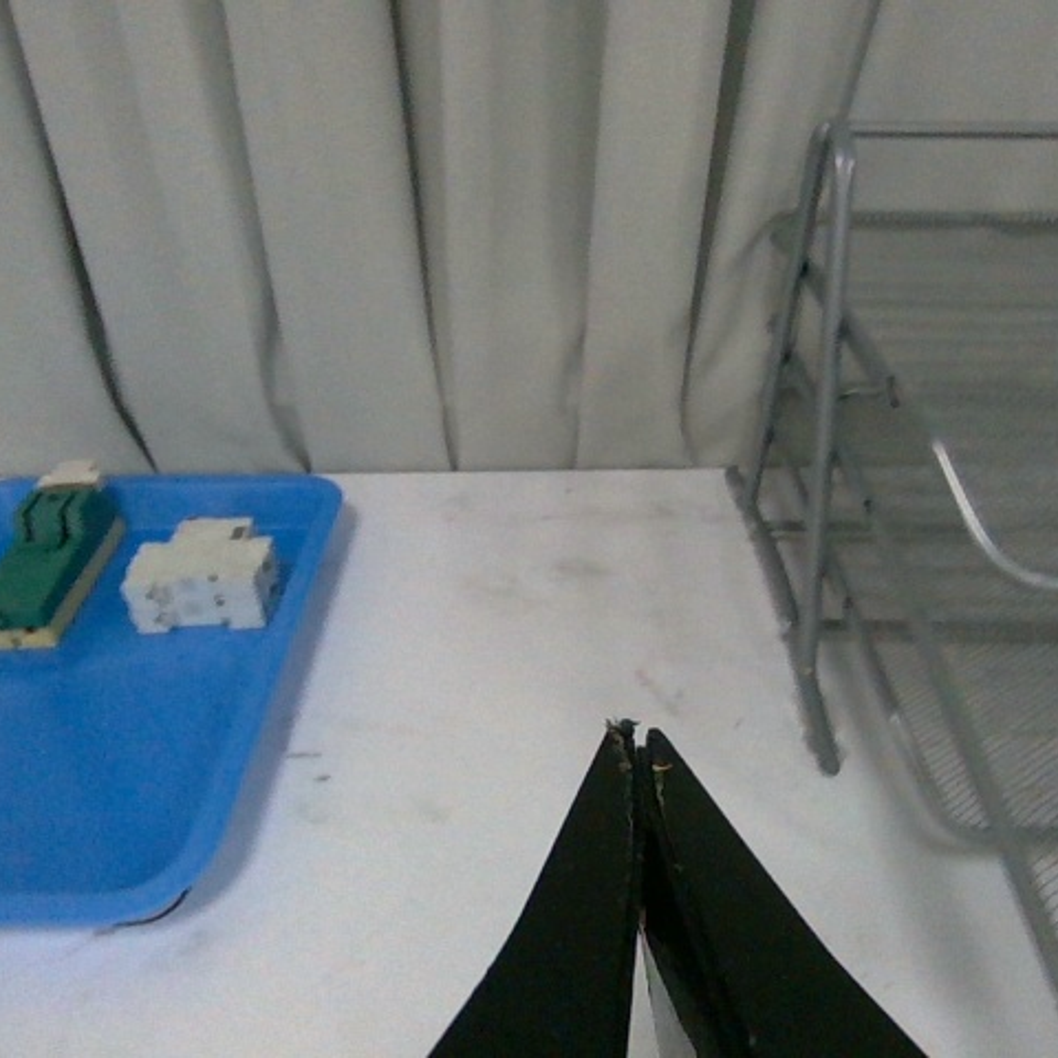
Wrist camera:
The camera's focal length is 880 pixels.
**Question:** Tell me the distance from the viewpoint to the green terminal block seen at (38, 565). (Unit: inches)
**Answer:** about 20.3 inches

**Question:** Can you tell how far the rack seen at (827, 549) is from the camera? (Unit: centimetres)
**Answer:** about 43.9 centimetres

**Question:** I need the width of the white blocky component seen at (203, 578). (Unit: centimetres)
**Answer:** about 8.3 centimetres

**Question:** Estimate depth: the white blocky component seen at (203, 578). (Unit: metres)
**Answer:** about 0.493 metres

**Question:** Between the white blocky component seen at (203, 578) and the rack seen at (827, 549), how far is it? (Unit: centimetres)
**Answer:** about 33.7 centimetres

